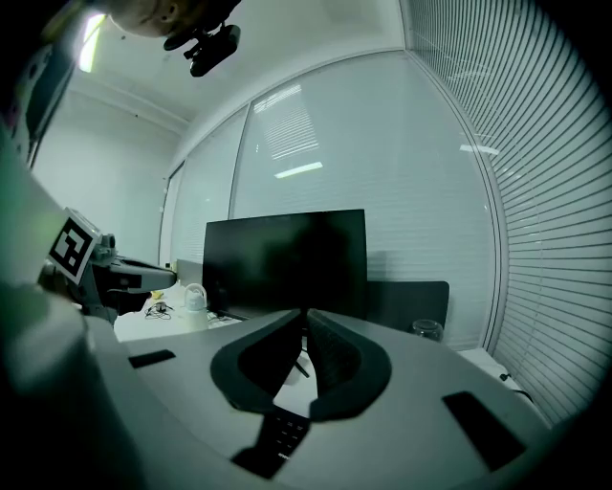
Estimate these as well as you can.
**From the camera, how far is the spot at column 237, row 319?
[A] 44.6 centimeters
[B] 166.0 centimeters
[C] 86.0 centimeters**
[A]

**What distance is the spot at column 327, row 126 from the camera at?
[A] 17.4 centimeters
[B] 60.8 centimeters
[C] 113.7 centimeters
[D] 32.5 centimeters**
[B]

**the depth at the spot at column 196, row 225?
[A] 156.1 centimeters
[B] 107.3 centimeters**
[B]

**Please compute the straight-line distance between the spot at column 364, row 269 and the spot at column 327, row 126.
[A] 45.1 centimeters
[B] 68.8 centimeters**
[B]

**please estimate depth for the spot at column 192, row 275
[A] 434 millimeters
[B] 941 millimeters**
[B]

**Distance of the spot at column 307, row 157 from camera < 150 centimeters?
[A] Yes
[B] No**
[A]

